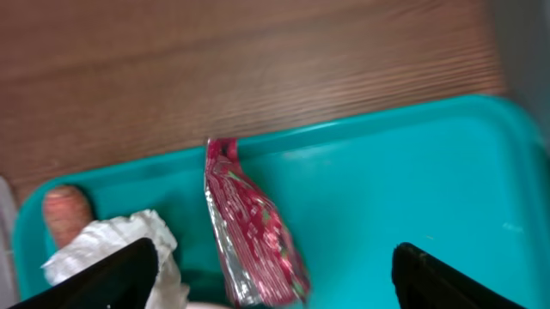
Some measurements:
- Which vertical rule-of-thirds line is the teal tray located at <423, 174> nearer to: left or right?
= right
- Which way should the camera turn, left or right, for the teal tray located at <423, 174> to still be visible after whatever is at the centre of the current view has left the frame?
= right
